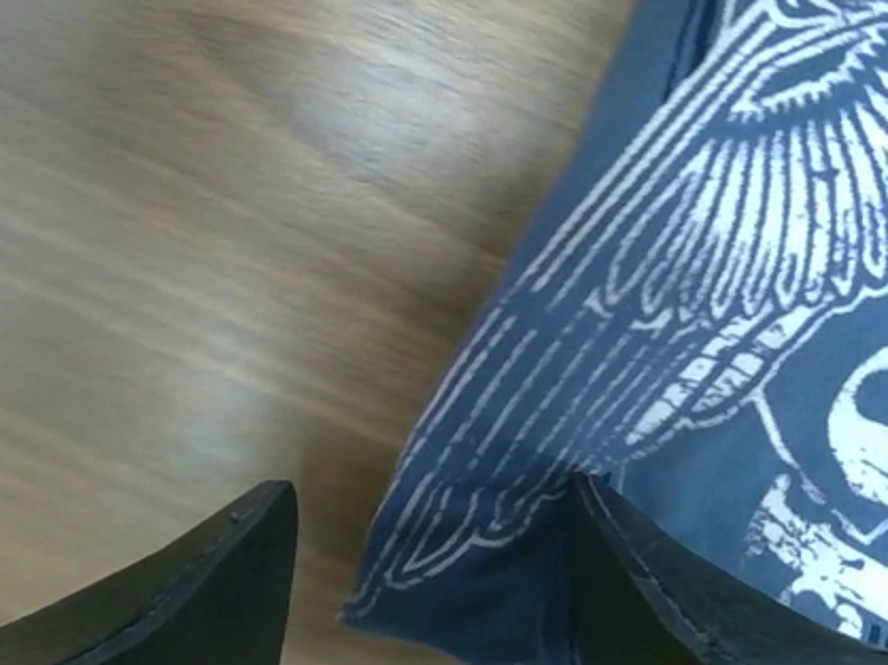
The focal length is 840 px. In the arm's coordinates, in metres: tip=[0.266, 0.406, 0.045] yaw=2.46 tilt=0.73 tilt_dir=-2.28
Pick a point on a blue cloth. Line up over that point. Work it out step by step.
Blue cloth: at (816, 298)
Where the gripper would land: (429, 499)
Gap right in the picture ≈ 0.059 m
Gap up in the picture ≈ 0.035 m
Picture right, in the arm's axes = (cos(yaw), sin(yaw)) = (cos(2.46), sin(2.46)) = (-0.777, 0.630)
Picture up, in the arm's axes = (-sin(yaw), cos(yaw)) = (-0.630, -0.777)
Move = gap right × picture right + gap up × picture up = 0.059 × (-0.777, 0.630) + 0.035 × (-0.630, -0.777) = (-0.068, 0.010) m
New position = tip + move = (0.266, 0.406) + (-0.068, 0.010) = (0.198, 0.416) m
Length of the move = √((-0.068)² + 0.010²) = 0.069 m
Lined up already (within 0.02 m)? 0.069 ≥ 0.02, so no
